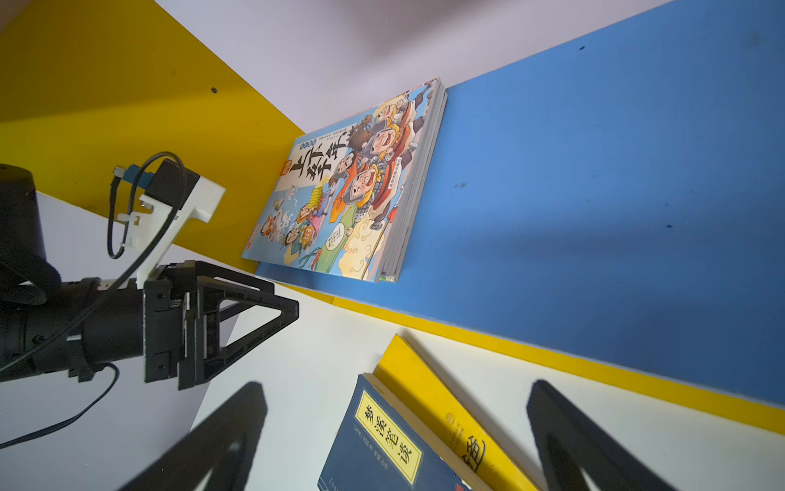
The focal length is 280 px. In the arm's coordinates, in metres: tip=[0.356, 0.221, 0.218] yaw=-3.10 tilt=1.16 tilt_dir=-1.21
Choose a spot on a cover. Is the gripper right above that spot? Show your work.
Cover: pixel (328, 215)
Spot straight below the gripper: (473, 412)
Error right in the picture ≈ -0.104 m
Error up in the picture ≈ 0.150 m
Picture right, in the arm's axes = (cos(yaw), sin(yaw)) = (cos(-3.10), sin(-3.10)) = (-0.999, -0.042)
Picture up, in the arm's axes = (-sin(yaw), cos(yaw)) = (0.042, -0.999)
Move = error right × picture right + error up × picture up = -0.104 × (-0.999, -0.042) + 0.150 × (0.042, -0.999) = (0.110, -0.145) m
Goal = tip + move = (0.356, 0.221) + (0.110, -0.145) = (0.466, 0.076) m
Length of the move = √(0.110² + (-0.145)²) = 0.182 m
Lined up (within 0.02 m)? 0.182 ≥ 0.02, so no
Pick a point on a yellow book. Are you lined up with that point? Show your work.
Yellow book: pixel (402, 370)
Spot straight below the gripper: (473, 412)
Error right in the picture ≈ -0.133 m
Error up in the picture ≈ 0.053 m
Picture right, in the arm's axes = (cos(yaw), sin(yaw)) = (cos(-3.10), sin(-3.10)) = (-0.999, -0.042)
Picture up, in the arm's axes = (-sin(yaw), cos(yaw)) = (0.042, -0.999)
Move = error right × picture right + error up × picture up = -0.133 × (-0.999, -0.042) + 0.053 × (0.042, -0.999) = (0.135, -0.047) m
Goal = tip + move = (0.356, 0.221) + (0.135, -0.047) = (0.491, 0.174) m
Length of the move = √(0.135² + (-0.047)²) = 0.143 m
Lined up (within 0.02 m)? 0.143 ≥ 0.02, so no
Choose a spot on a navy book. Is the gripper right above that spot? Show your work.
Navy book: pixel (388, 454)
Spot straight below the gripper: (473, 412)
Error right in the picture ≈ -0.145 m
Error up in the picture ≈ -0.022 m
Picture right, in the arm's axes = (cos(yaw), sin(yaw)) = (cos(-3.10), sin(-3.10)) = (-0.999, -0.042)
Picture up, in the arm's axes = (-sin(yaw), cos(yaw)) = (0.042, -0.999)
Move = error right × picture right + error up × picture up = -0.145 × (-0.999, -0.042) + (-0.022) × (0.042, -0.999) = (0.144, 0.028) m
Goal = tip + move = (0.356, 0.221) + (0.144, 0.028) = (0.500, 0.249) m
Length of the move = √(0.144² + 0.028²) = 0.147 m
Lined up (within 0.02 m)? 0.147 ≥ 0.02, so no
